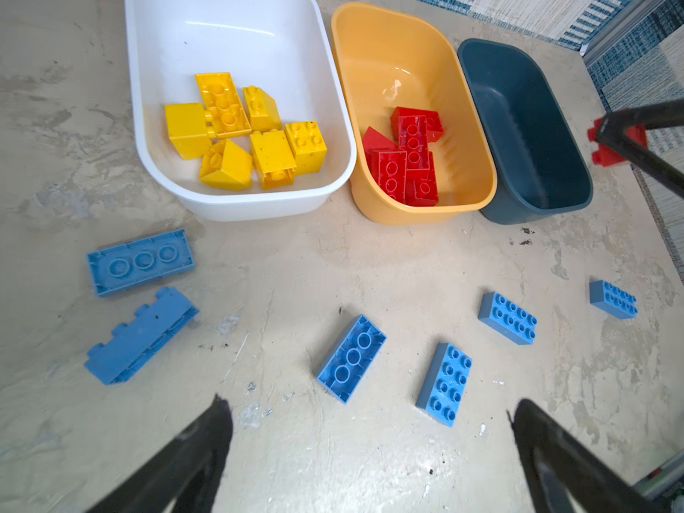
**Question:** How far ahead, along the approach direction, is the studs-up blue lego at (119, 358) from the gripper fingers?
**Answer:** ~2.8 in

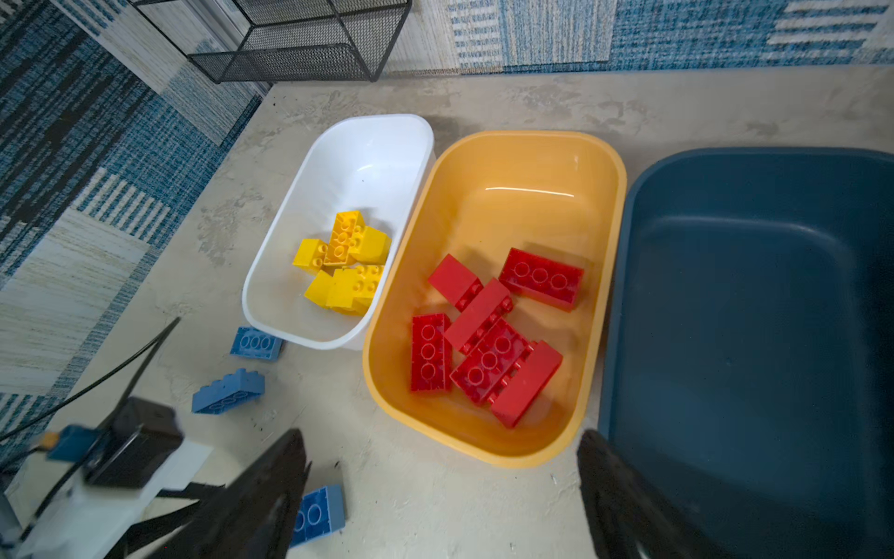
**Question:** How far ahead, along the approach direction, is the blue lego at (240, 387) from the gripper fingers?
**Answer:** ~6.9 in

